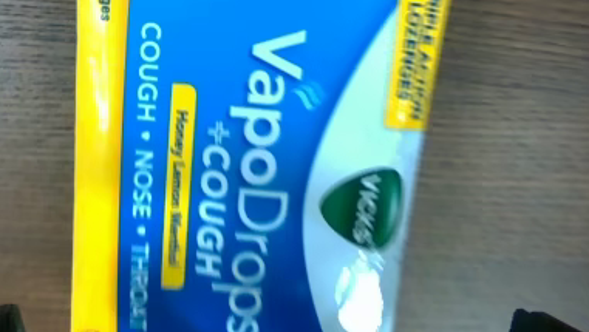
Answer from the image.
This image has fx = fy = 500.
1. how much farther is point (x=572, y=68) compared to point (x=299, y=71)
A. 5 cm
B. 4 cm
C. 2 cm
B
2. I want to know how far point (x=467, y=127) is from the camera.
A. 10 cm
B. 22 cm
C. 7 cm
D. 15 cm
D
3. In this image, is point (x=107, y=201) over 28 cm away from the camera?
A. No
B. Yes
A
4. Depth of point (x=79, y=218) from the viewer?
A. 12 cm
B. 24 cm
A
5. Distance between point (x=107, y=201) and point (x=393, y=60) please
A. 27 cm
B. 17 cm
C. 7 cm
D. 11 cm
C
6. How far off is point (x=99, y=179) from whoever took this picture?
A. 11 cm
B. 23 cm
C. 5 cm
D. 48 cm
A
